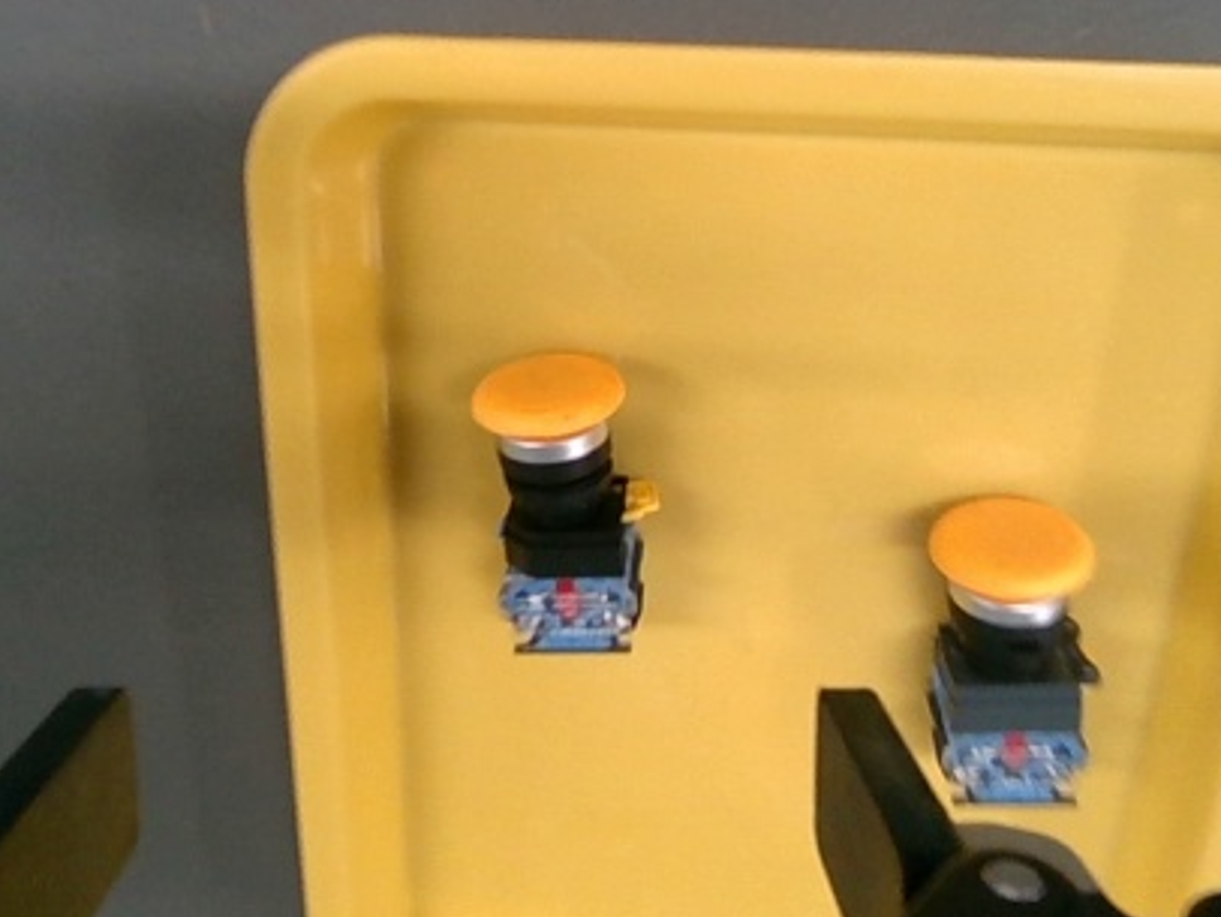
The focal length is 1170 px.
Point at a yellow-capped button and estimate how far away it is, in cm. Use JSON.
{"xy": [1005, 548], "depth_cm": 29.0}
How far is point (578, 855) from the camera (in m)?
0.372
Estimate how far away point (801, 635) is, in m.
0.333
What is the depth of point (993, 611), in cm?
28.5
